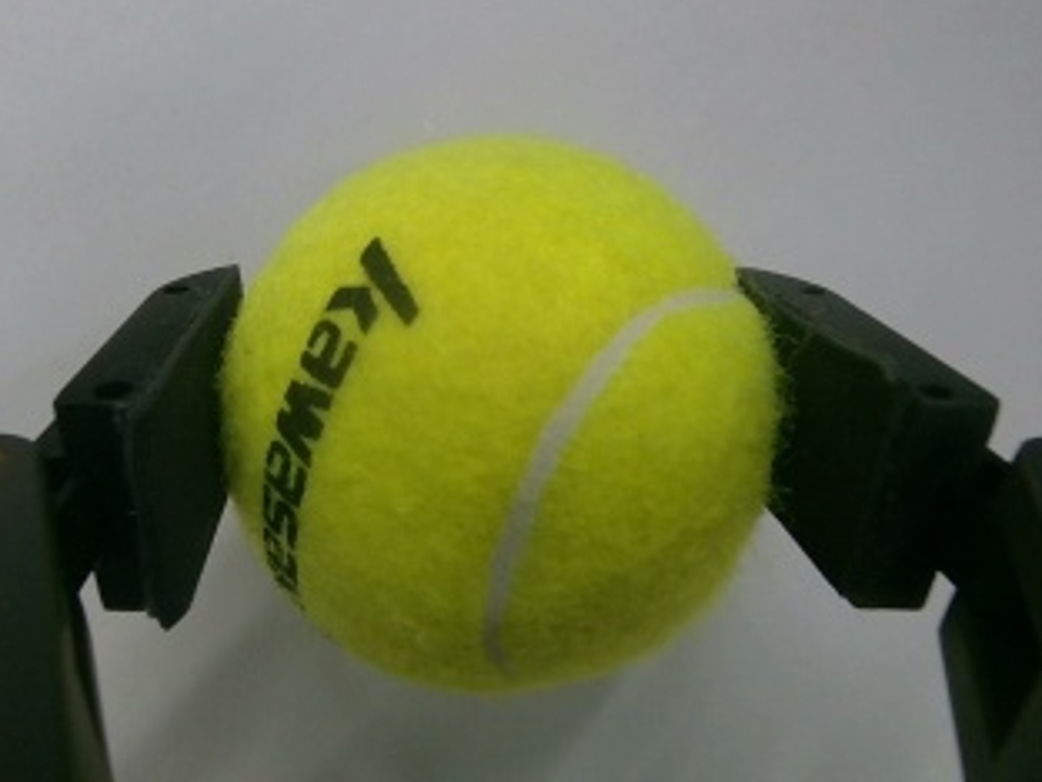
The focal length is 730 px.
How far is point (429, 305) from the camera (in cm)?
7.3
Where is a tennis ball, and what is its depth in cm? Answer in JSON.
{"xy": [499, 372], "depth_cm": 7.1}
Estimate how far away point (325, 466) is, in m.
0.077
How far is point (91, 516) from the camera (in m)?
0.078
